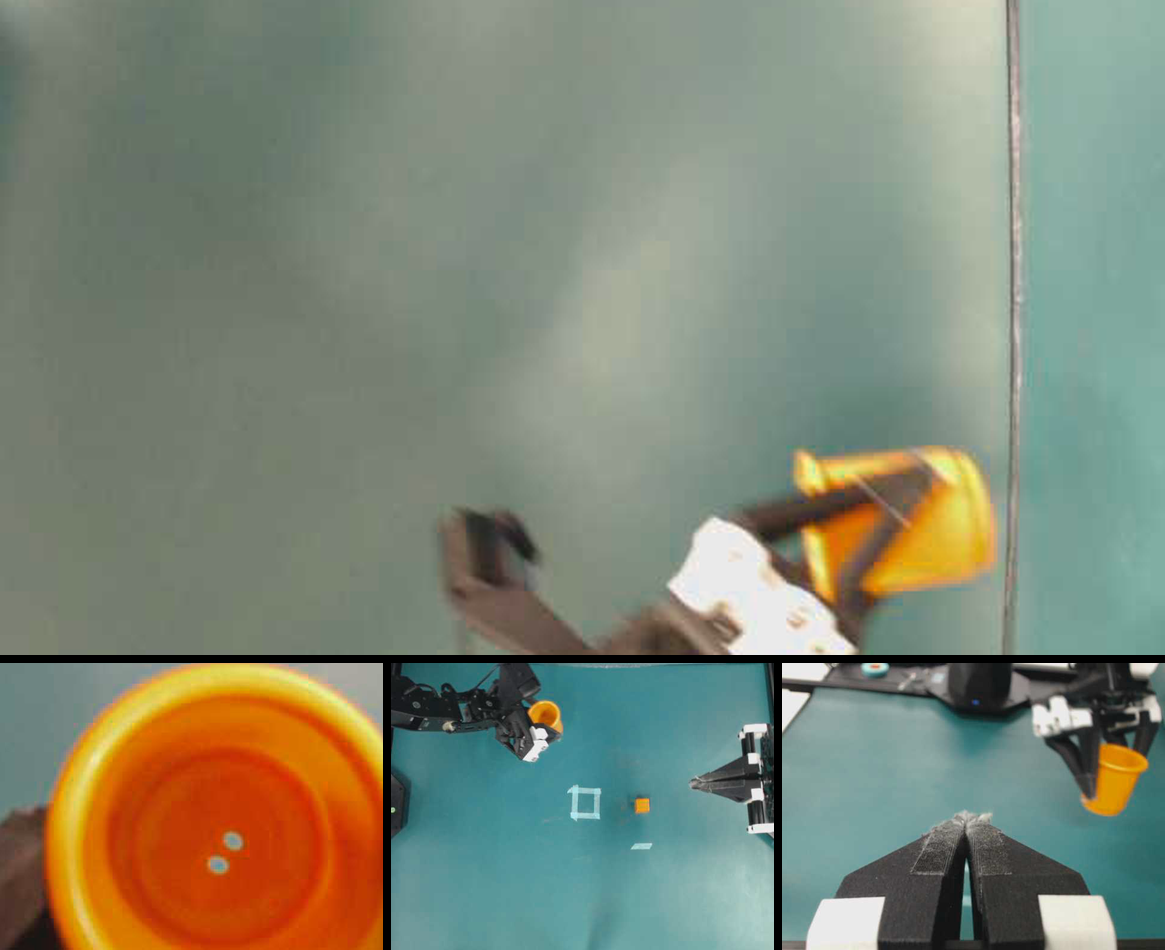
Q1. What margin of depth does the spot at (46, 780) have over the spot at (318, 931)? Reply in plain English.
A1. About 0.14 m.

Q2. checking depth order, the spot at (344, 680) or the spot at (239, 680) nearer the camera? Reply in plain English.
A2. The spot at (239, 680), it seems.

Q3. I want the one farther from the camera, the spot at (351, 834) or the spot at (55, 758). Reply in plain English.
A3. The spot at (55, 758).

